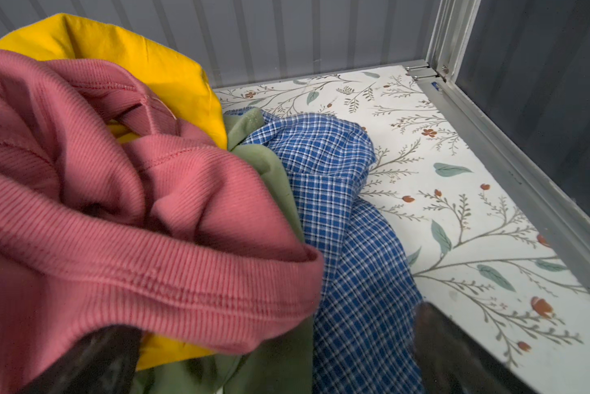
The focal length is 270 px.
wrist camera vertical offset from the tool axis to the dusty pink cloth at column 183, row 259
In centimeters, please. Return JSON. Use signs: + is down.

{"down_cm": -1.9}

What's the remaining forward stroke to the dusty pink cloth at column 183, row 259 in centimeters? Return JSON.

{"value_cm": 0.7}

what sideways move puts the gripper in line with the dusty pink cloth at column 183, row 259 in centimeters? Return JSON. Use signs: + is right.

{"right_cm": -3.1}

